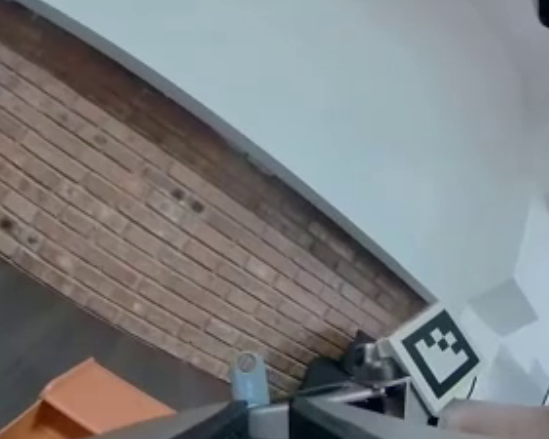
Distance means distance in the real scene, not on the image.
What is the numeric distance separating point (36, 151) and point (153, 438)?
0.961 meters

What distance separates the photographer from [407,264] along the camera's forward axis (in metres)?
1.015

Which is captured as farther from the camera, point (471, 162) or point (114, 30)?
point (471, 162)

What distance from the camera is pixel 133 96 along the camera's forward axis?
2.731ft

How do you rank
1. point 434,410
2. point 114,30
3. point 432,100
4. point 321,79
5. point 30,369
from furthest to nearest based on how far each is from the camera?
point 432,100 → point 321,79 → point 114,30 → point 30,369 → point 434,410

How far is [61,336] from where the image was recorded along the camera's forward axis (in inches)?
19.81

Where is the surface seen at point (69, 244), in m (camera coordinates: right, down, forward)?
(-0.582, 0.059, 0.730)

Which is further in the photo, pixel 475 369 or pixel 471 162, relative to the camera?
pixel 471 162

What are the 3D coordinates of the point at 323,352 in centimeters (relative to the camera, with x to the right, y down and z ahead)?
(18.5, 48.7, 101.0)

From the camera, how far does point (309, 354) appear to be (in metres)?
0.989

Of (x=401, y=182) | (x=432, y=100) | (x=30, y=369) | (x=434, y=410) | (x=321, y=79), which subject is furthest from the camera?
(x=432, y=100)

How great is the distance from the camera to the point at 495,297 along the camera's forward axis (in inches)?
40.45

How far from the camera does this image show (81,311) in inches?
27.29

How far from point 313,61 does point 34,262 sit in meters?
1.051

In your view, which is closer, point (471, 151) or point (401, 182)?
point (401, 182)

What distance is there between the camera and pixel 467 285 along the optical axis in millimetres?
1094

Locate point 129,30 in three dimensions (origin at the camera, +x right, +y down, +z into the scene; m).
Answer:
(-0.393, -0.543, 0.717)

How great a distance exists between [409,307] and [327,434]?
1.289 metres

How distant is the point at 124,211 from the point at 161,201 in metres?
0.112

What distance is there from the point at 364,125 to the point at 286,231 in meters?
0.447

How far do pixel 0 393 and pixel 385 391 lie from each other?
1.504 feet

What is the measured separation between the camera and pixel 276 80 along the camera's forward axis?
0.869m

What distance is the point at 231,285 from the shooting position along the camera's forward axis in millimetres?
903
